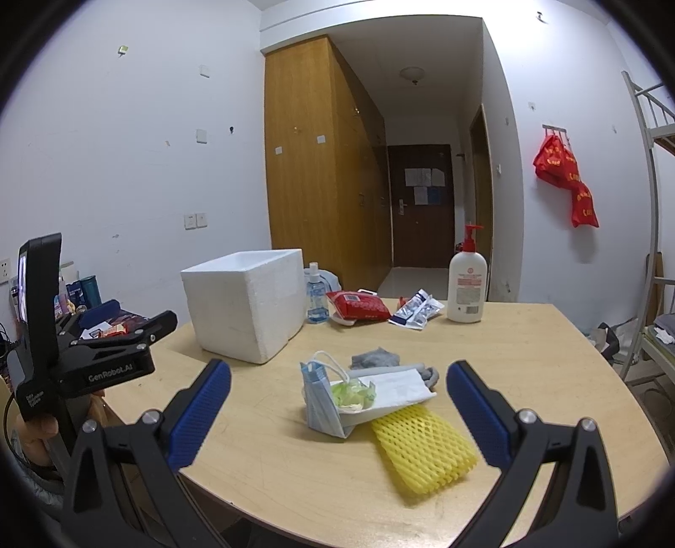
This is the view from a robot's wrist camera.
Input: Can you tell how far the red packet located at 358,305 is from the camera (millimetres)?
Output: 515
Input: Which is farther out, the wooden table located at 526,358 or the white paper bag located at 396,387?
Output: wooden table
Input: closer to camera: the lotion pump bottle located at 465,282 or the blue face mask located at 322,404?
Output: blue face mask
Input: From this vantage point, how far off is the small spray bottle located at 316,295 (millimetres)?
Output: 547
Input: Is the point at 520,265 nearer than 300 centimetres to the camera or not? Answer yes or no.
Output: yes
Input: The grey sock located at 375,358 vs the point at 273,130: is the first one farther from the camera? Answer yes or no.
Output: no
